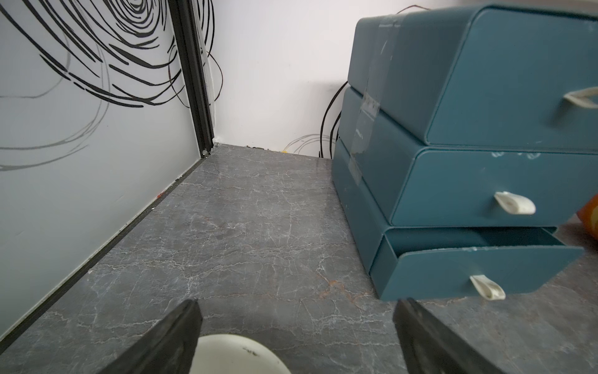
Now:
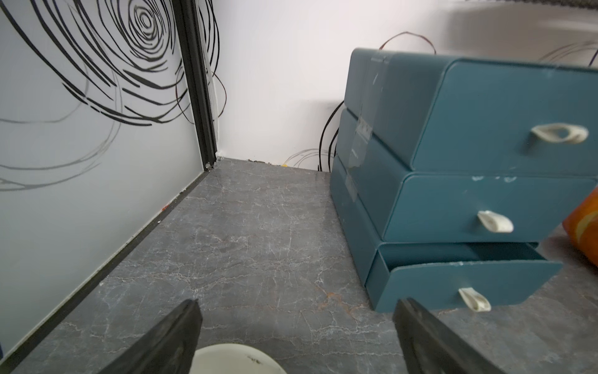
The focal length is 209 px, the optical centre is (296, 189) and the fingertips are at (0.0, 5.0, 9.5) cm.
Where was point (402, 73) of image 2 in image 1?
[416, 35]
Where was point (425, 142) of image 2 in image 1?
[443, 111]
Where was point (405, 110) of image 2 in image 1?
[420, 76]
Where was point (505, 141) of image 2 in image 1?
[533, 110]
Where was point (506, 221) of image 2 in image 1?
[528, 202]
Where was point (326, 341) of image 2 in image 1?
[328, 330]
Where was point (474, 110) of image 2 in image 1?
[501, 71]
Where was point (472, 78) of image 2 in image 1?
[503, 30]
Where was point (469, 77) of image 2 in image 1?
[498, 29]
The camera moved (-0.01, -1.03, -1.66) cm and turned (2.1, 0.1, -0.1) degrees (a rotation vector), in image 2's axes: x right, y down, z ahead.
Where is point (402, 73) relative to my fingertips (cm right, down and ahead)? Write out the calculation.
In image 1: (416, 35)
Lens distortion: small
Without the rotation = (416, 35) rotated by (-2.1, -0.1, 0.1) degrees = (413, 47)
Disparity in y = 47 - 73 = -26 px
Pixels from centre = 47 - 189 = -142 px
Depth = (focal length * move down - pixels from centre * move ahead) / disparity = (209 * (-1.03) - (-142) * (-1.66)) / (-26) = (-215.27 - 235.72) / (-26) = -450.99 / (-26) = 17.3 cm
Right of the camera: about 8.7 cm
Down from the camera: about -9.0 cm
From the fingertips = (right, down, depth) - fingertips = (8.7, -9.0, 17.3) - (0.0, 5.0, 9.5) = (8.7, -14.0, 7.8) cm
Between the fingers? no
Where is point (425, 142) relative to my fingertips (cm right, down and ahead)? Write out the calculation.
In image 1: (443, 111)
Lens distortion: small
Without the rotation = (443, 111) rotated by (-2.1, -0.1, 0.1) degrees = (441, 120)
Disparity in y = 120 - 142 = -22 px
Pixels from centre = 120 - 189 = -69 px
Depth = (focal length * move down - pixels from centre * move ahead) / disparity = (209 * (-1.03) - (-69) * (-1.66)) / (-22) = (-215.27 - 114.54) / (-22) = -329.81 / (-22) = 15.0 cm
Right of the camera: about 9.2 cm
Down from the camera: about -3.1 cm
From the fingertips = (right, down, depth) - fingertips = (9.2, -3.1, 15.0) - (0.0, 5.0, 9.5) = (9.2, -8.1, 5.5) cm
Between the fingers? no
